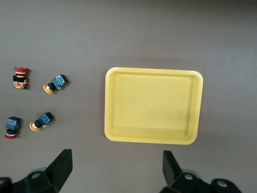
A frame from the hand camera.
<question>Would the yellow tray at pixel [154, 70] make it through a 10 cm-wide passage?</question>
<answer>no</answer>
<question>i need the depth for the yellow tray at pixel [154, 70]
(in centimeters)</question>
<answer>~52.8 cm</answer>
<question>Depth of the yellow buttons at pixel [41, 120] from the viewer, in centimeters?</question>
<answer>~56.3 cm</answer>
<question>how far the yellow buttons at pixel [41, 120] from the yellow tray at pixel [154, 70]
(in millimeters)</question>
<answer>~445 mm</answer>
